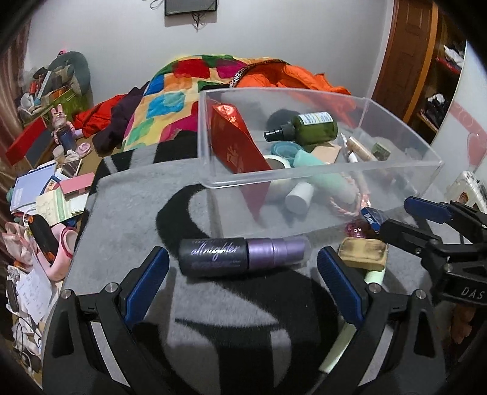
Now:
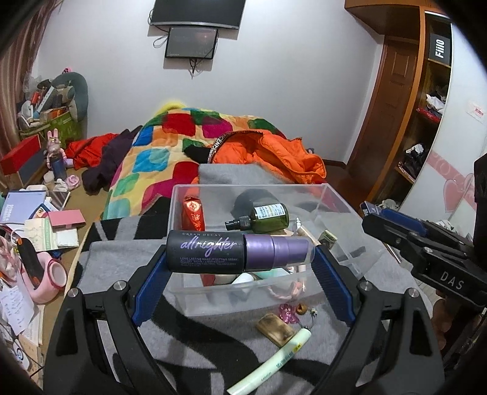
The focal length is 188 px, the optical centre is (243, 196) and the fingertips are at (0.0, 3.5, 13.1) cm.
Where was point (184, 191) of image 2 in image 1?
[213, 97]
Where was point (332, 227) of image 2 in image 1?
[382, 142]
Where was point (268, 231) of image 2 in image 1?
[313, 142]
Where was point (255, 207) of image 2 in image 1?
[299, 115]
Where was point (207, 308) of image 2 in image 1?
[256, 232]
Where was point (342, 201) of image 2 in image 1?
[389, 114]
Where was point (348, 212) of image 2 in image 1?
[398, 124]
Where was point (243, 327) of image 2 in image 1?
[309, 255]
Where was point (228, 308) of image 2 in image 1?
[284, 230]
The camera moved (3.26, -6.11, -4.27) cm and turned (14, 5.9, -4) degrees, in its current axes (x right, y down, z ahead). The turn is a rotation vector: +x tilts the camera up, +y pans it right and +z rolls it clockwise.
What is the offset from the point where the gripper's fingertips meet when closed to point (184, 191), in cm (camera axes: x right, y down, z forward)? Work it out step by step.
In image 1: (213, 97)
Lens distortion: too large to triangulate
Depth by eye ~ 25.4 cm
Right of the camera ~ -8.3 cm
Down from the camera ~ -0.7 cm
Offset = (right, down, depth) - fingertips = (-8.3, -0.7, 25.4) - (0.0, 3.5, 13.1) = (-8.3, -4.2, 12.3) cm
Would the fingertips close on that exact spot? no
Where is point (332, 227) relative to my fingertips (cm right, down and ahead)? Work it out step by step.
In image 1: (382, 142)
Lens distortion: too large to triangulate
Depth by eye ~ 29.5 cm
Right of the camera ~ 15.4 cm
Down from the camera ~ 5.5 cm
Offset = (right, down, depth) - fingertips = (15.4, 5.5, 29.5) - (0.0, 3.5, 13.1) = (15.4, 2.0, 16.4) cm
Would the fingertips close on that exact spot? no
